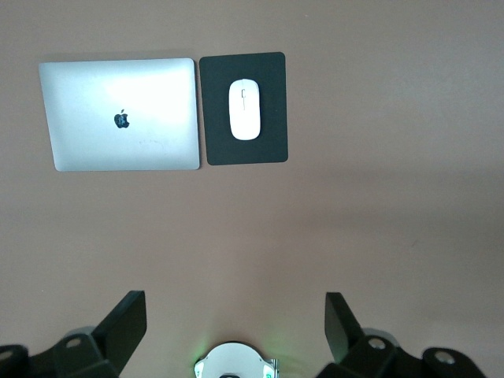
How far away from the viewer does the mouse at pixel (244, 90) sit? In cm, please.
Looks like 56.7 cm.
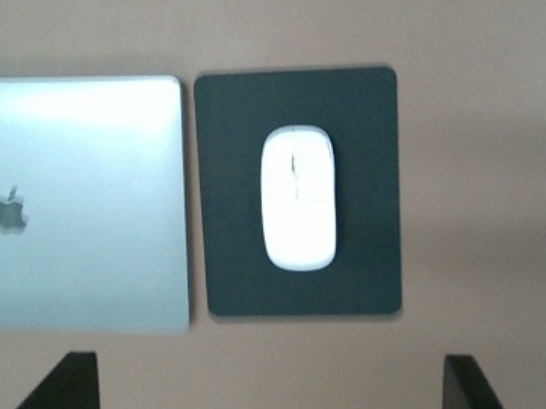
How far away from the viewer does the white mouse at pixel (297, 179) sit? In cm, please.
Looks like 45.6 cm.
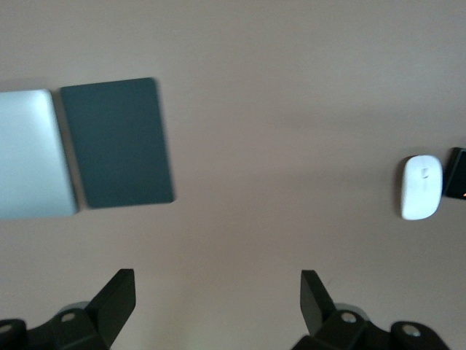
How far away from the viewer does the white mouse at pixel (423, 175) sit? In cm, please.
Looks like 45.0 cm.
